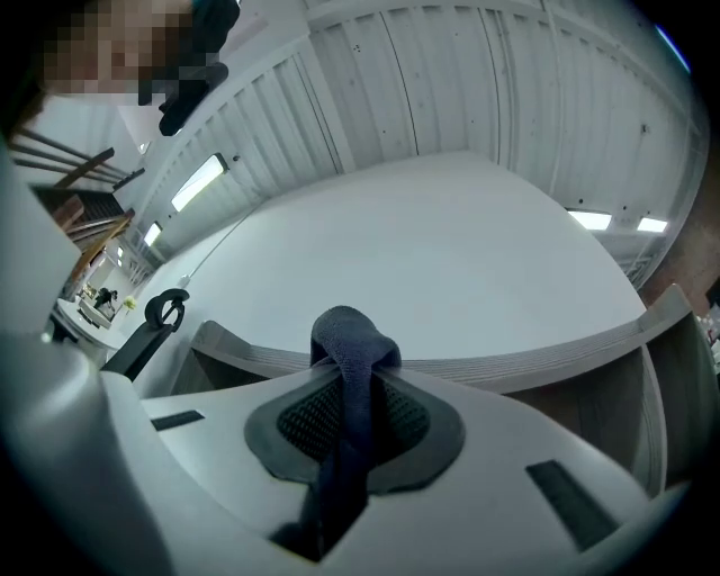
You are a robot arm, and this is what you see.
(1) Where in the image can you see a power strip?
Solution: There isn't a power strip in this view.
(2) Locate the cloth with one point.
Solution: (351, 349)
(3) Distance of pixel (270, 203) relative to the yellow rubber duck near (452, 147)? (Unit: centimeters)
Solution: I'd need a view that shows the yellow rubber duck, and this one doesn't.
(4) Need depth of pixel (451, 138) from the camera. (Unit: centimeters)
Solution: 104.3 centimetres.
